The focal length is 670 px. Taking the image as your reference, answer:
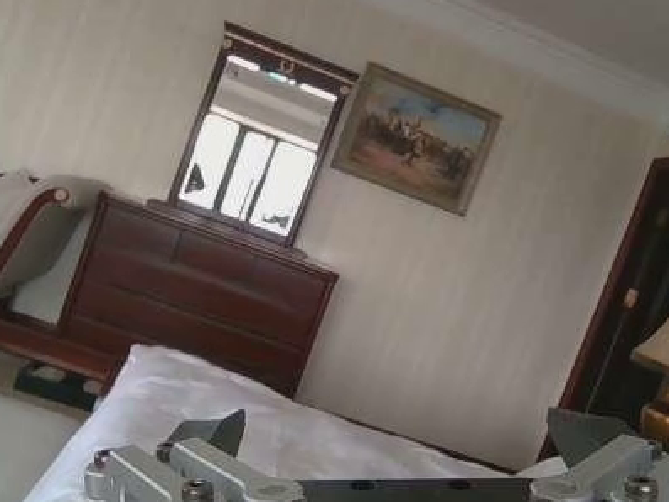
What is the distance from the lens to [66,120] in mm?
3457

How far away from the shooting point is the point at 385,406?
3.74 m

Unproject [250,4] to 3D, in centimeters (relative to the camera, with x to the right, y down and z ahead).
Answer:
(-43.6, -128.6, 352.1)

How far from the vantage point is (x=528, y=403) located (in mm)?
3830

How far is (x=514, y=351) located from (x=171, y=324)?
1.94 meters

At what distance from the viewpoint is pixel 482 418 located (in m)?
3.81

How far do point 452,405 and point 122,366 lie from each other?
8.236ft

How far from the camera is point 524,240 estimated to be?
376.6 cm

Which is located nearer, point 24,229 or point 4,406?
point 4,406

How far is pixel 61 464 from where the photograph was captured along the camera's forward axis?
1.12 m

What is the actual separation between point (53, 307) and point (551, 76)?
2.97m

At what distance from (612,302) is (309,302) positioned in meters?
1.79

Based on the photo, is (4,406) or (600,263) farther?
(600,263)

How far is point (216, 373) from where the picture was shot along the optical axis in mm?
1681

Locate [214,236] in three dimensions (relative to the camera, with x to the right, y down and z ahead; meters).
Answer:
(-0.552, -0.064, 3.123)

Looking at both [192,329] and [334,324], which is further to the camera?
[334,324]

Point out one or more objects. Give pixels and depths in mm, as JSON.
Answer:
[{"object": "dark dresser", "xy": [194, 292], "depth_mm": 3132}]

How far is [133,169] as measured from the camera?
350.8cm
